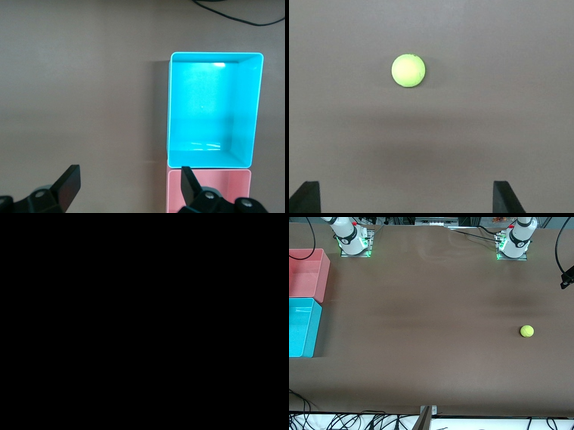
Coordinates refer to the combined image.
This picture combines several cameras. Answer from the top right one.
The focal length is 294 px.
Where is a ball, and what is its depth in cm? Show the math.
Pixel: (408, 71)
Edge pixels: (391, 70), (426, 70)
Size in pixels = 426 − 391 = 35 px
Actual size ≈ 6.7 cm
Distance = focal length × actual size / size in pixels = 294 × 6.7 / 35 = 56.3 cm
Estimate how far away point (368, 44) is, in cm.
57.8
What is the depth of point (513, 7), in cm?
57.2
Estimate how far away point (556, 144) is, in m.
0.61
